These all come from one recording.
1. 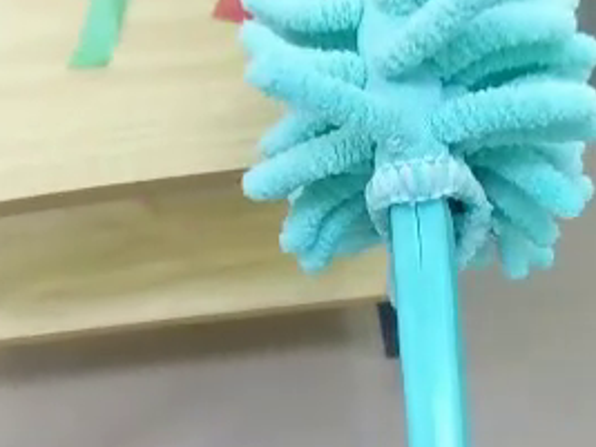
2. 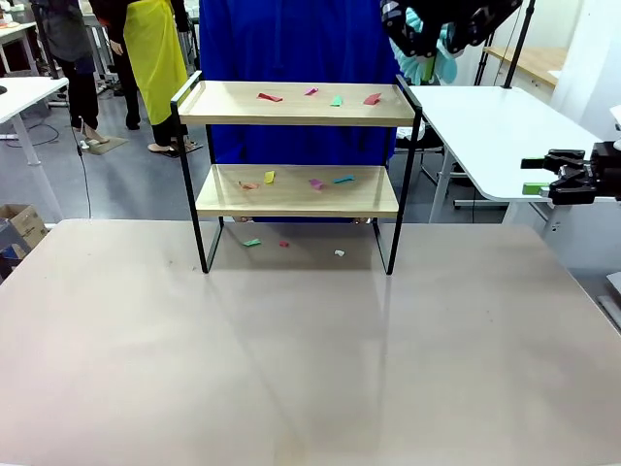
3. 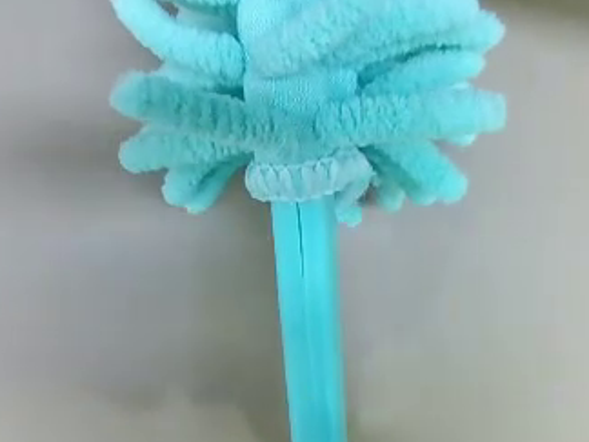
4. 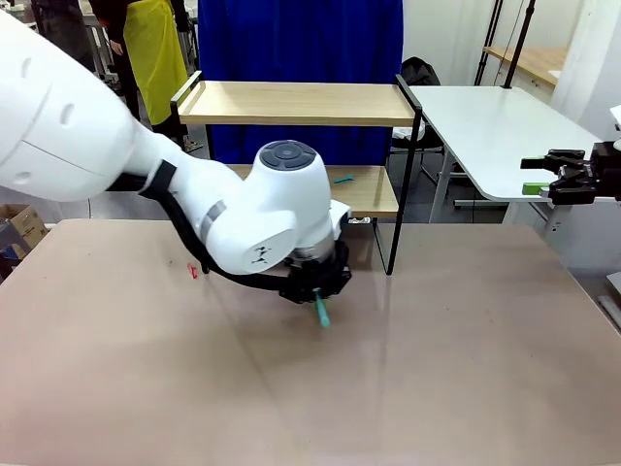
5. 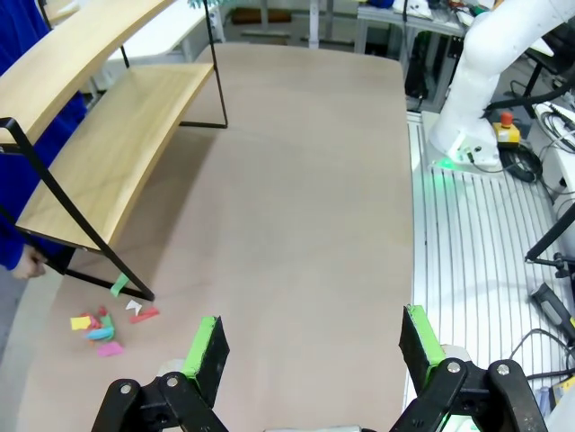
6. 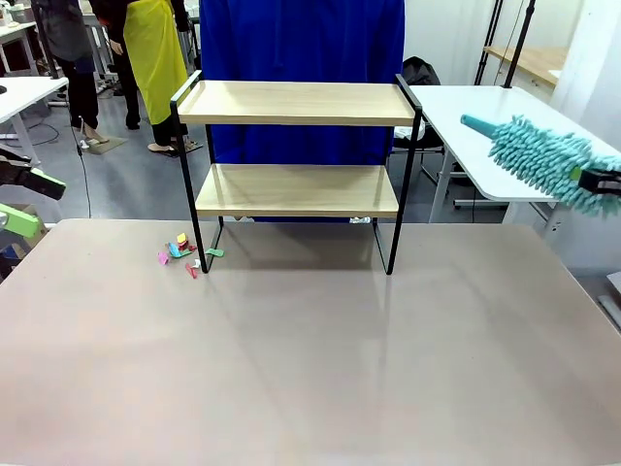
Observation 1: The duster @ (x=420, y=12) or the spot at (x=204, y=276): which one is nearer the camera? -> The nearer one is the duster @ (x=420, y=12).
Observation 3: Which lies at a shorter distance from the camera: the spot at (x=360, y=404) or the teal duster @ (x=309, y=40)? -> Looks like the teal duster @ (x=309, y=40).
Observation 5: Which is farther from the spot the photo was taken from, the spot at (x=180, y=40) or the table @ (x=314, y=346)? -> My answer is the spot at (x=180, y=40).
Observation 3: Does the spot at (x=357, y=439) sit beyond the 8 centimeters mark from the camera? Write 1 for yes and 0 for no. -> 1
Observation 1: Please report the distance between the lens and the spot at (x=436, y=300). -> Estimated at 11.9 centimeters.
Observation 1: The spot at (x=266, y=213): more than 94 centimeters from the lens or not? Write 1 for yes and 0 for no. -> 0
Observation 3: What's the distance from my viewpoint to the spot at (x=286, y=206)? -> I'd estimate 11.4 centimeters.
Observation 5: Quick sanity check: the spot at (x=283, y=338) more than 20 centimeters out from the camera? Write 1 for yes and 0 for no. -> 1
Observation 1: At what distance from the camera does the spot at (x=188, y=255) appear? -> About 47.6 centimeters.
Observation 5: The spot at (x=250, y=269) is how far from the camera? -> The spot at (x=250, y=269) sits about 50.7 centimeters away.
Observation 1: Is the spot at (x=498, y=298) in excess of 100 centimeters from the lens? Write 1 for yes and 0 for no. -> 0
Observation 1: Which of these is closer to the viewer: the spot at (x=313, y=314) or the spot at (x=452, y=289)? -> I'd say the spot at (x=452, y=289).
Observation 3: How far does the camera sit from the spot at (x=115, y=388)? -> About 16.2 centimeters from the camera.
